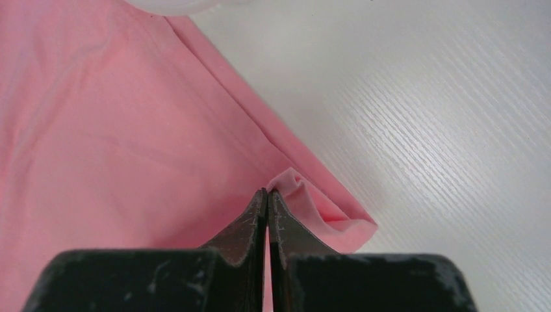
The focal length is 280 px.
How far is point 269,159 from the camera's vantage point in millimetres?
208

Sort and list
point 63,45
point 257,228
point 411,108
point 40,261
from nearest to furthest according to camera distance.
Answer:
point 257,228 < point 411,108 < point 63,45 < point 40,261

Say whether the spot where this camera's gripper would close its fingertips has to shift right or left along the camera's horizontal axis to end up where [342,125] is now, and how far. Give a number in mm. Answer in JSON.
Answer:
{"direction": "right", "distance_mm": 51}

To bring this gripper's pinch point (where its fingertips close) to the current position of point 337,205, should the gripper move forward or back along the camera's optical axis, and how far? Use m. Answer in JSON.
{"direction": "forward", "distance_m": 0.055}

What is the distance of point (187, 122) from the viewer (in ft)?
0.708

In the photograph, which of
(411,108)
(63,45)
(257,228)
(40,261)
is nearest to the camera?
(257,228)

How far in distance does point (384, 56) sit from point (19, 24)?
0.957 ft

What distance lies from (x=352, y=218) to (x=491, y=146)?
0.102 m

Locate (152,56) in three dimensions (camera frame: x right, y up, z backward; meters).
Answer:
(-0.095, 0.077, -0.214)

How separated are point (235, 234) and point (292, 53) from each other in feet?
0.484

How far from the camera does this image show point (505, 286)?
0.191m

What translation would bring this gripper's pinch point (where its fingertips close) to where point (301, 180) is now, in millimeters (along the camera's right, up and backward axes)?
(23, 4, -52)

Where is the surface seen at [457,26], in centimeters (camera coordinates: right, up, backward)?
(11.6, 8.3, -17.7)

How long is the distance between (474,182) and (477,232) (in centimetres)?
3.5

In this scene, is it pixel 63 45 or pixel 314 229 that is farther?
pixel 63 45

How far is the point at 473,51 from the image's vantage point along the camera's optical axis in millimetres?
177

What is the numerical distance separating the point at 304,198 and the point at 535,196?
0.150 metres

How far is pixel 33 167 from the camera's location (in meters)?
0.246

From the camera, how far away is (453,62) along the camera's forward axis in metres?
0.180

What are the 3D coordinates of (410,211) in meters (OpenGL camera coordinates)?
(0.094, -0.038, -0.196)

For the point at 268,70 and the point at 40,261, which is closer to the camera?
the point at 268,70

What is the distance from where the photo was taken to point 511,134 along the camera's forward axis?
0.179 m

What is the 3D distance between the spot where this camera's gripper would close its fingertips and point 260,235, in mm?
63

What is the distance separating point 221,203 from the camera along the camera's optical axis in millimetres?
220

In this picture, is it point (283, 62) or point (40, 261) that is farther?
point (40, 261)

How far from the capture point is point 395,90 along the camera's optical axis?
0.188 metres
